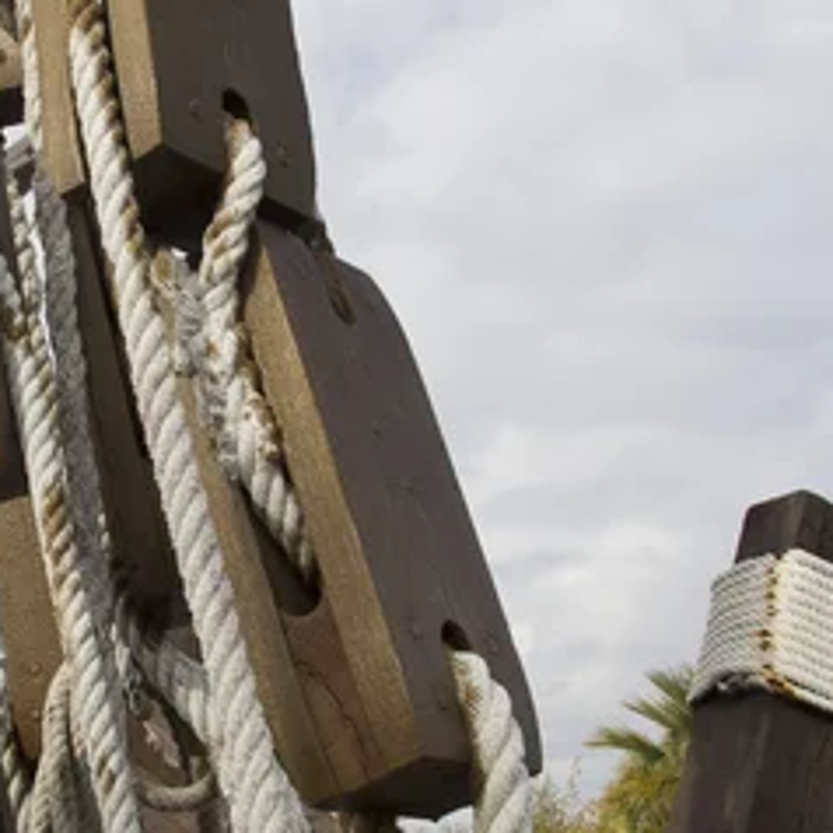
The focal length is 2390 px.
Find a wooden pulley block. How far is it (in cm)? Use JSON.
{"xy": [362, 547], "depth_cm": 132.7}
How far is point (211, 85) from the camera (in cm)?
143.6
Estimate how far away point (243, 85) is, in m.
1.465
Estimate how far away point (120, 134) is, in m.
1.408
